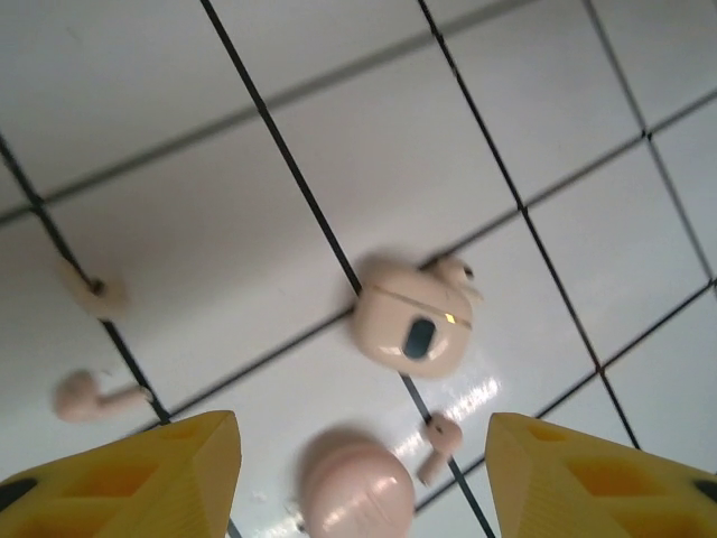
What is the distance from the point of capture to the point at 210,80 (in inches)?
7.62

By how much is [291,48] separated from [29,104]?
0.363 feet

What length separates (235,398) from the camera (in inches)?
7.54

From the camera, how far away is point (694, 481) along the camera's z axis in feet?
0.207

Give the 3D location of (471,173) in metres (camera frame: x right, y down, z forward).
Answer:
(0.059, -0.050, 0.227)

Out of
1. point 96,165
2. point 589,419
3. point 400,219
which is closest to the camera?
point 96,165

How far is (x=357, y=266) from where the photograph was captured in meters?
0.209

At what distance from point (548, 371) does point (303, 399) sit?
0.431 ft

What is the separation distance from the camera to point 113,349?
179 mm

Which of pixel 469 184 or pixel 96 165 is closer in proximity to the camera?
pixel 96 165

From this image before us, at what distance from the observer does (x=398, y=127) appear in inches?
8.54

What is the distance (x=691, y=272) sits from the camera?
0.870 feet

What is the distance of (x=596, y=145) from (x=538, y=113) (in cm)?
4.1

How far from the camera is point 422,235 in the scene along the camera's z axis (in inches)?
8.59

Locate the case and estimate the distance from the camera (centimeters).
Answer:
(394,325), 18.8 centimeters

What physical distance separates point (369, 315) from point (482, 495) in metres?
0.115

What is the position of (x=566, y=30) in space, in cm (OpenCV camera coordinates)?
(11.8, -13.5, 24.7)

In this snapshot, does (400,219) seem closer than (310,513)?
No
